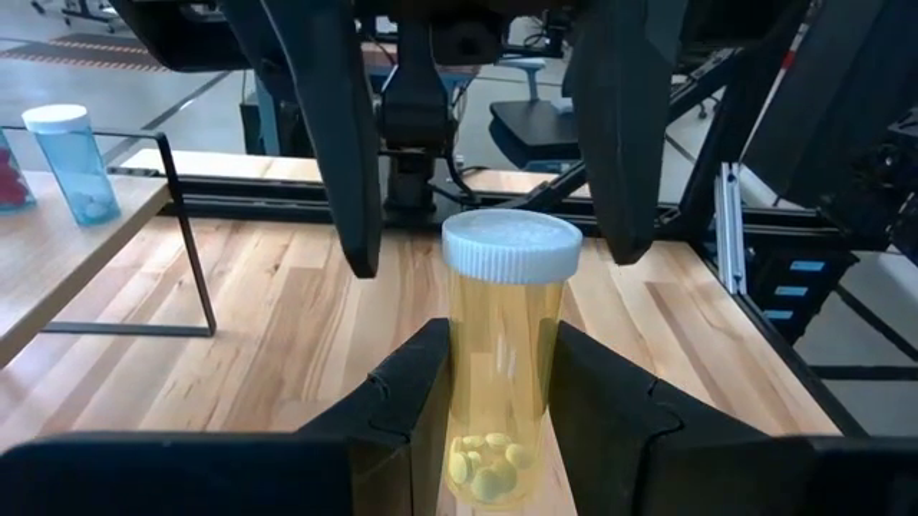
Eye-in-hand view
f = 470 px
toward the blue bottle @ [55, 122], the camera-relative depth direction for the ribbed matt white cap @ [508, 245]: farther
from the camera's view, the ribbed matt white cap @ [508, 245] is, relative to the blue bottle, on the right.
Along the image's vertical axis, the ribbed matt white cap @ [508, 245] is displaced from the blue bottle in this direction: down.
